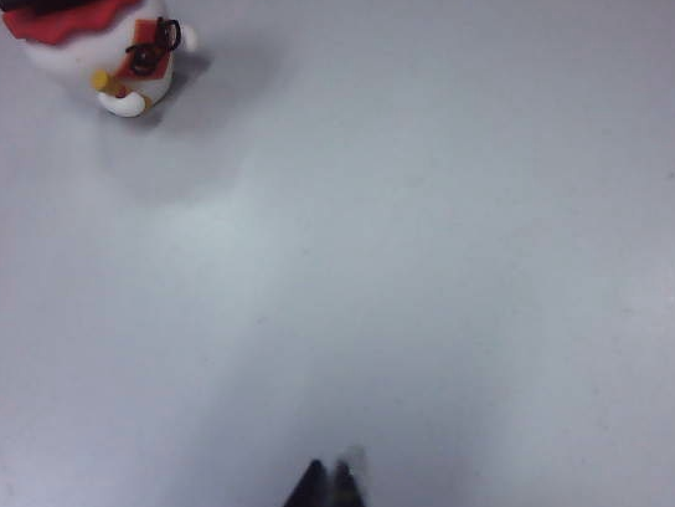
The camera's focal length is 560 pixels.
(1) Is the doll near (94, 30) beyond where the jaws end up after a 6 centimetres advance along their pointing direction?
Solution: yes
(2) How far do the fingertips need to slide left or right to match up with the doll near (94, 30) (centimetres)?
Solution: The horizontal offset in the image from the tool tip to the doll near (94, 30) is 9.2 centimetres to the left.
